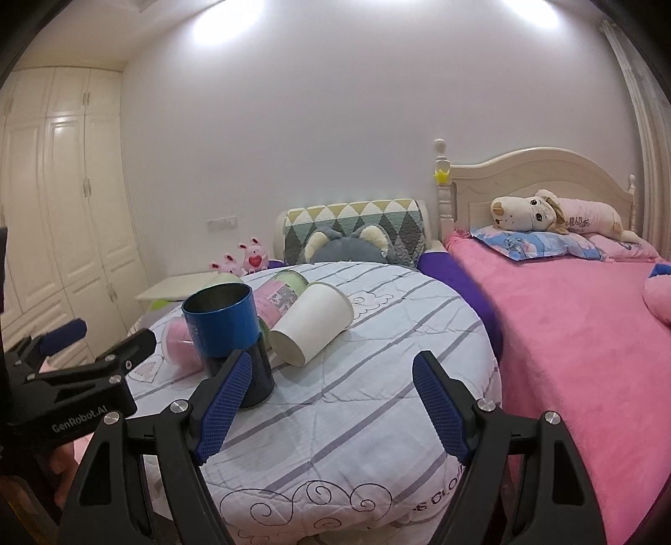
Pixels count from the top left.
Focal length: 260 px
Q: What is the distance between the camera and the white paper cup? I need it in metres. Just the number.
A: 0.269
